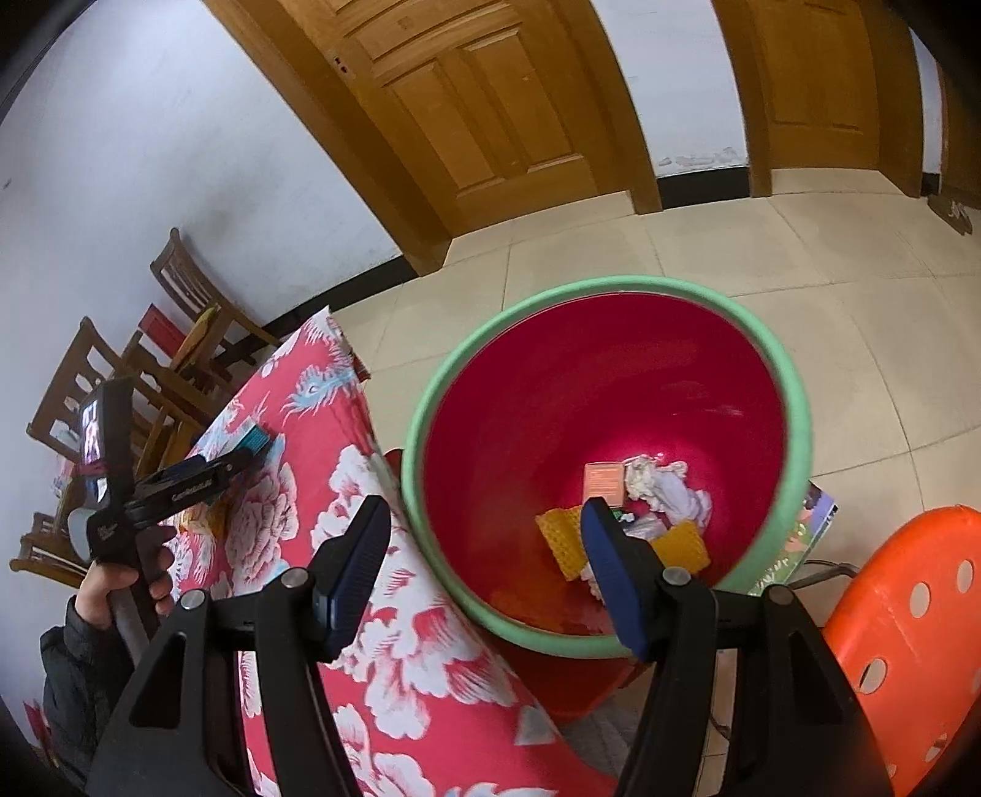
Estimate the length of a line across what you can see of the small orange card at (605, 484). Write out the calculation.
True span: about 4.6 cm
Edge pixels: (582, 483), (625, 485)
Span in pixels = sqrt((625 - 582)^2 + (485 - 483)^2) = 43 px
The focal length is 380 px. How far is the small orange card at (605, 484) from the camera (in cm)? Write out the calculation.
Distance from the camera = focal length * true span / span in pixels = 380 * 4.6 / 43 = 40.7 cm
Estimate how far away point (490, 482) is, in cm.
32.9
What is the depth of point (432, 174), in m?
1.291
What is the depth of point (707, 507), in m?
0.326
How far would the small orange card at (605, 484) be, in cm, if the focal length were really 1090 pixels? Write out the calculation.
Distance from the camera = focal length * true span / span in pixels = 1090 * 4.6 / 43 = 116.6 cm
